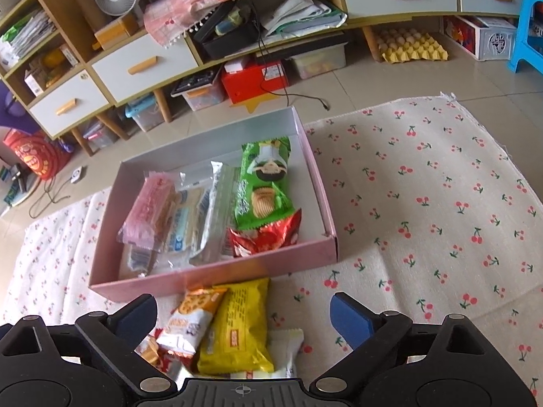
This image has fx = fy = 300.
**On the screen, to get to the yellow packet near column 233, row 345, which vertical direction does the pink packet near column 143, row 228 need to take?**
down

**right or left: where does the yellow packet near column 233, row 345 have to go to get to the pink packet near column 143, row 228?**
left

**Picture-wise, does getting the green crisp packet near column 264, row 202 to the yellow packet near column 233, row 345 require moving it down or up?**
down

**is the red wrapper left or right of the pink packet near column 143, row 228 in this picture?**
right

